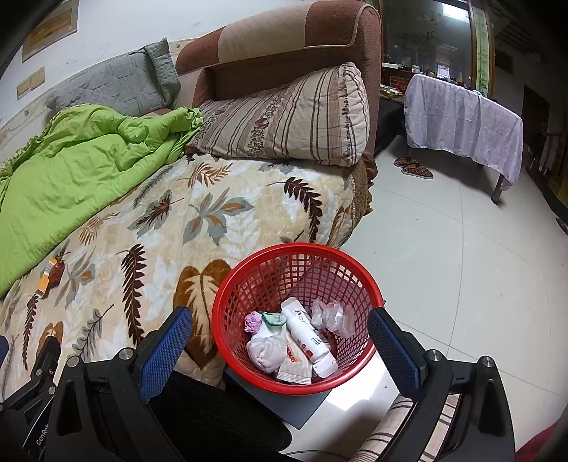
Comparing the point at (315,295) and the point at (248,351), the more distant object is the point at (315,295).
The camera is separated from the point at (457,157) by 154.2 cm.
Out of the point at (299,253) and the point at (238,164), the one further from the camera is the point at (238,164).
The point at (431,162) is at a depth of 142.9 cm.
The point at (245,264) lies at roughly 30.1 cm from the camera.
